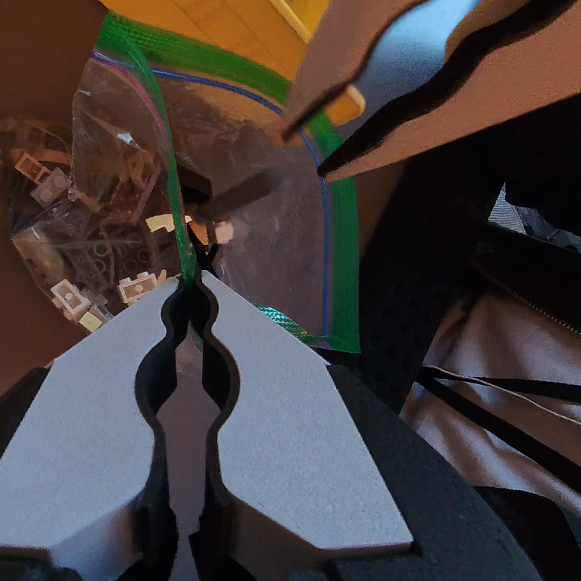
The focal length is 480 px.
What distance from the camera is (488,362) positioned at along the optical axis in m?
0.422

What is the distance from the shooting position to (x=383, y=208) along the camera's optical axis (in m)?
0.388

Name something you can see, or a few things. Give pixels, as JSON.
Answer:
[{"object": "dark bar brick", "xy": [236, 196]}, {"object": "clear zip bag", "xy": [267, 243]}]

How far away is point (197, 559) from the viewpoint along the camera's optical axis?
301 millimetres

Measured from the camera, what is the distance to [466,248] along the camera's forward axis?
430 millimetres

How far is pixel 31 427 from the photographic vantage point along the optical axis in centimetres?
7.3

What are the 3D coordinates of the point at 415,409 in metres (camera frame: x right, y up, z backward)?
(0.096, -0.103, -0.419)

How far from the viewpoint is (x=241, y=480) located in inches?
2.79

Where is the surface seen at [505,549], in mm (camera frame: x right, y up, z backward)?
(27, -35, -68)

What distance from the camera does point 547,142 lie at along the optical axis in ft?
1.366

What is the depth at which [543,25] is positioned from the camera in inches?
5.03
